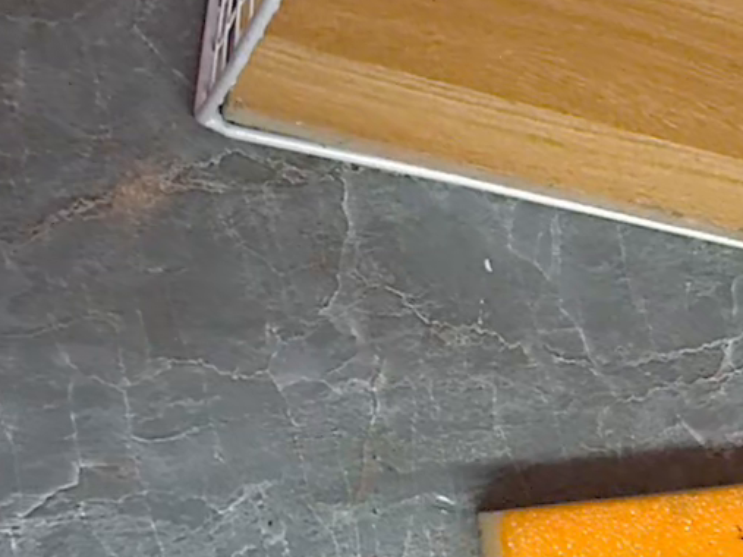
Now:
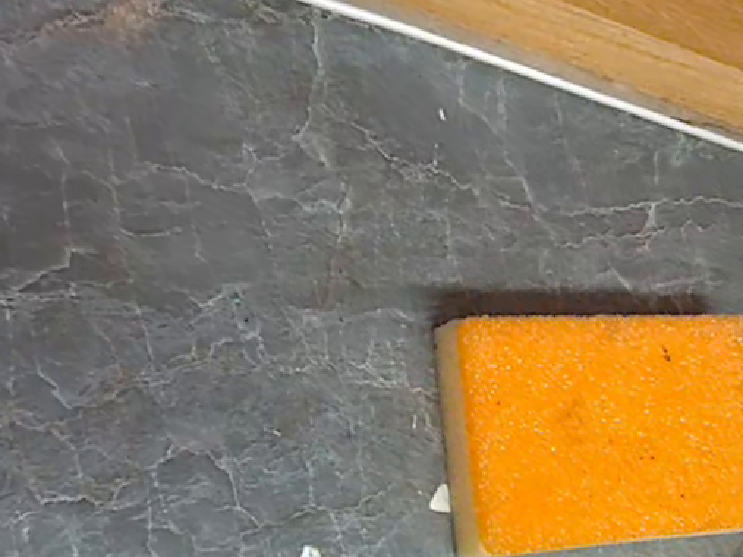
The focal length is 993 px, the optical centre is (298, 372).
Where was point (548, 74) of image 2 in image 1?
[609, 210]
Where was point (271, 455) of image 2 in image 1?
out of view
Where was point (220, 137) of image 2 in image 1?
[240, 320]
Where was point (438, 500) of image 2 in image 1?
out of view
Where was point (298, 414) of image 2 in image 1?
out of view
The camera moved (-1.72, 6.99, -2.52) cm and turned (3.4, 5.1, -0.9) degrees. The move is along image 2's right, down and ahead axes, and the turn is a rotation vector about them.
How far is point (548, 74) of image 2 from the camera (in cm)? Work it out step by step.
Same point in image 1: (609, 210)
Lens distortion: small, but non-square pixels can throw off triangulation
Depth ~ 34.6 cm
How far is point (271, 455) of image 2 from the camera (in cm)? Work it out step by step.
Same point in image 1: out of view, so can't triangulate
Depth ~ 29.2 cm
